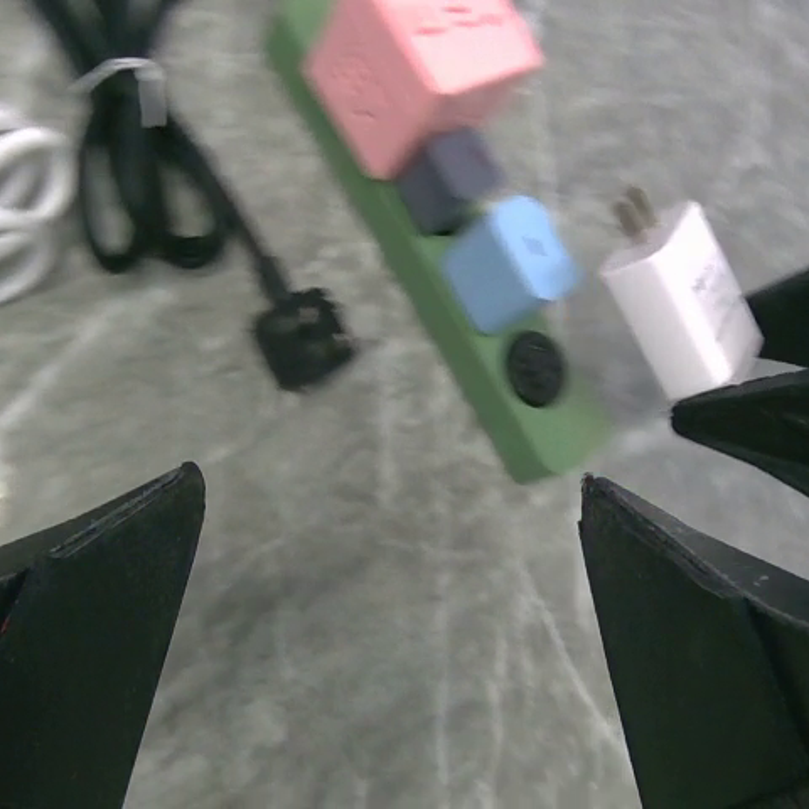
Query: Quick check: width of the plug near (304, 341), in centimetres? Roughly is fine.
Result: Around 3 cm across.
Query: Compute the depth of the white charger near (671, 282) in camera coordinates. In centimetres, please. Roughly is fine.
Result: 20 cm.
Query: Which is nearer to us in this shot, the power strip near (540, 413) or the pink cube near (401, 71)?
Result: The pink cube, it seems.
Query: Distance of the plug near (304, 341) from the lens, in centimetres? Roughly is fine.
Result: Roughly 26 cm from the viewpoint.
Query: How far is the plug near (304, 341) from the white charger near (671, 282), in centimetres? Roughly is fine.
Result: Estimated: 14 cm.
